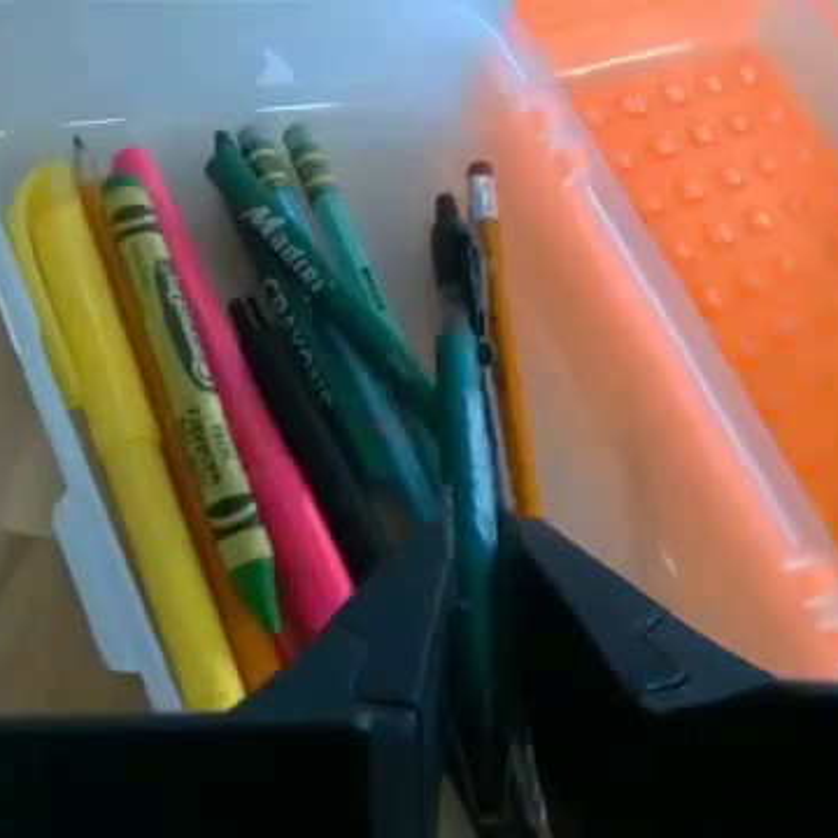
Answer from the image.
If the teal pen at (410, 480) is going to bump into the green pen at (264, 224) by moving sideways, it has to move which way in the picture, right or left?

left

To push the teal pen at (410, 480) toward the orange pencil at (250, 641), which side of the teal pen at (410, 480) does my hand go on, left or right, from the camera's view?

right

Seen through the front of a slide of this image, which side holds the orange pencil at (250, 641), right or left?

left

